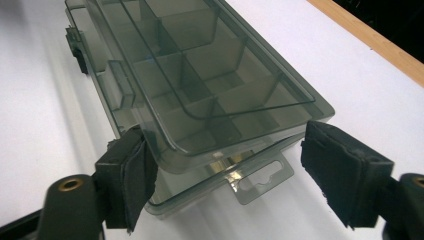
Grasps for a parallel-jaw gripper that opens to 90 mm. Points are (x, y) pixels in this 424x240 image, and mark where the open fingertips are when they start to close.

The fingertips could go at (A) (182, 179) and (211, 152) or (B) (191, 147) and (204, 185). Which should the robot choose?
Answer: B

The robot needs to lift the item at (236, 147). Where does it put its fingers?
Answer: [[215, 118], [255, 193]]

